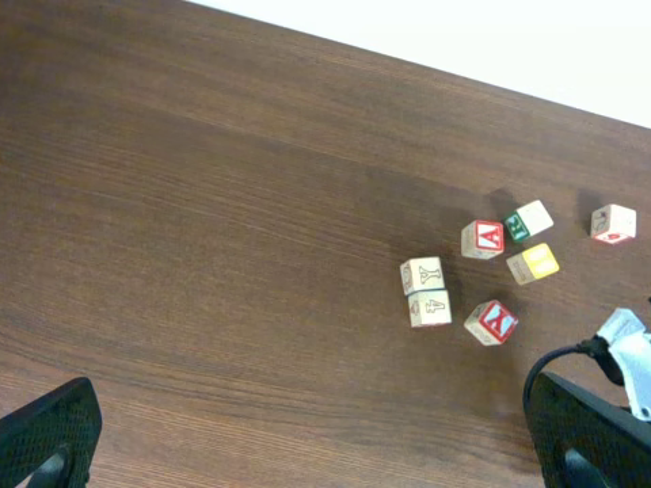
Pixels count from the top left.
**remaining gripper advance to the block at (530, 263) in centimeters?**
31.1 cm

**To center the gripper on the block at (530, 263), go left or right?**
right

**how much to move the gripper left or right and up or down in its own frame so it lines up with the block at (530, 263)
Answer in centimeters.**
right: 21.1 cm, down: 13.5 cm

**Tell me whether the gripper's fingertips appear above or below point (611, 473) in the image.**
above

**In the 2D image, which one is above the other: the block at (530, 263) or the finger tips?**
the block at (530, 263)

